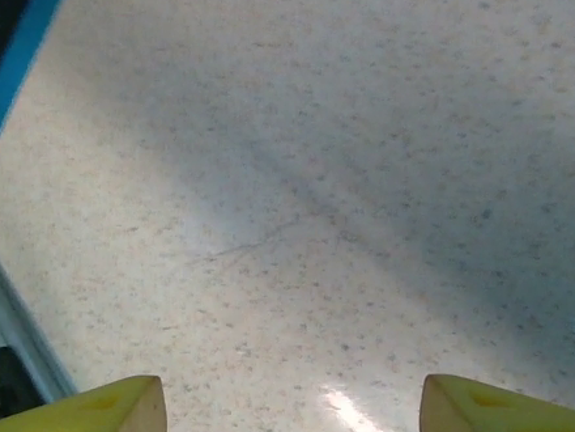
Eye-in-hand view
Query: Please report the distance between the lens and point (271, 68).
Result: 323 millimeters from the camera.
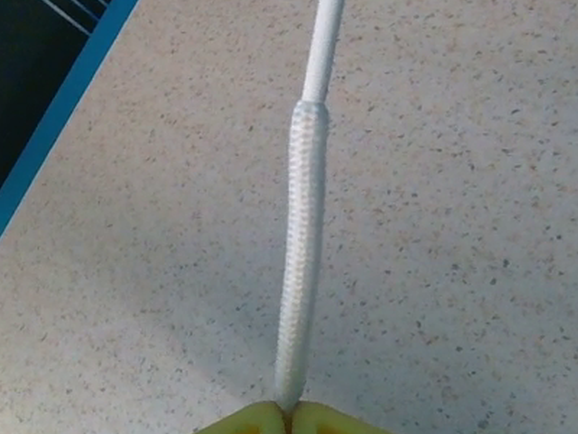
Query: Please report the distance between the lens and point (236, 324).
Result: 374 millimeters from the camera.
